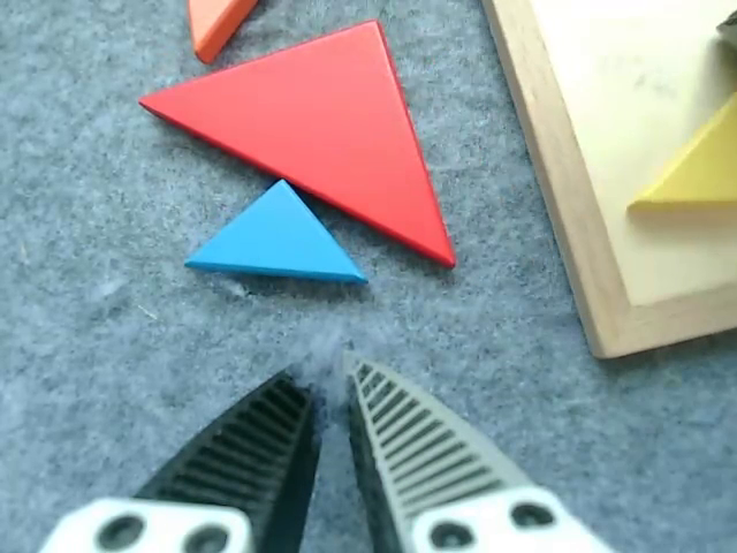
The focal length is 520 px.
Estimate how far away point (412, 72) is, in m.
0.142
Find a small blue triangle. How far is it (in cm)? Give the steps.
Pixel: (276, 240)
Edges: (276, 275), (284, 180)
Size in pixels = √((284 - 276)² + (275 - 180)²) = 95 px
Real size ≈ 2.4 cm
Distance = focal length × real size / size in pixels = 520 × 2.4 / 95 = 13.1 cm
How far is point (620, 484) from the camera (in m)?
0.126
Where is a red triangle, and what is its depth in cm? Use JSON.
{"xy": [323, 126], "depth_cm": 13.4}
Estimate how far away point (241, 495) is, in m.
0.084
